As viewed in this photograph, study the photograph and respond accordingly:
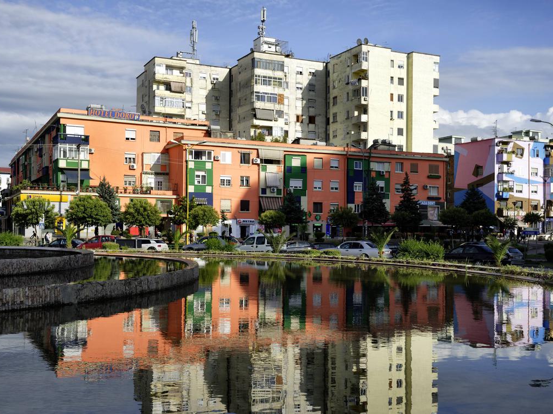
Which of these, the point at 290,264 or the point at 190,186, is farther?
the point at 190,186

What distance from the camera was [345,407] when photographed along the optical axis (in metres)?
7.10

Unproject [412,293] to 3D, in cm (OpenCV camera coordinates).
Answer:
(401, 257, 1826)

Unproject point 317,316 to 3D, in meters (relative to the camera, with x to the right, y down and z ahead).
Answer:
(0.90, 2.41, 13.51)

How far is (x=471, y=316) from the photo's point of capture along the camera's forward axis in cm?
1385

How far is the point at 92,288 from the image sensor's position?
47.1ft

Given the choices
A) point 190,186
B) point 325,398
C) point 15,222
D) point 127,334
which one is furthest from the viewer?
point 190,186

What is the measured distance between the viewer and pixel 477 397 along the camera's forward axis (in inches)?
293

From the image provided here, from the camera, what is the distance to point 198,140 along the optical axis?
67.8 m

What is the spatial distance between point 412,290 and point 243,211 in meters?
51.1

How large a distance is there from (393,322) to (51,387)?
7398 mm

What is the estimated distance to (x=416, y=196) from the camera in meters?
77.5

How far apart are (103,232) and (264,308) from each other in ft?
165

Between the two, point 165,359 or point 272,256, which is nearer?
point 165,359

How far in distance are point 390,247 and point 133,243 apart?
17.5 metres

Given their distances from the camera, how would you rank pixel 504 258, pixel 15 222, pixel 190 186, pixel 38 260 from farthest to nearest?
pixel 190 186 → pixel 15 222 → pixel 504 258 → pixel 38 260

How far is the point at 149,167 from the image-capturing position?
229 feet

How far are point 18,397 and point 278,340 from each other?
15.4ft

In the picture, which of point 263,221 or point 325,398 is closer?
point 325,398

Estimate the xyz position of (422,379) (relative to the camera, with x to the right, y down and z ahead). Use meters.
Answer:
(1.96, 2.31, 8.27)

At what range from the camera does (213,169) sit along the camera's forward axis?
68.0 meters

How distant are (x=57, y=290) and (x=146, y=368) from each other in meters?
5.82

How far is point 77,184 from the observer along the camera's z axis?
64.9 m
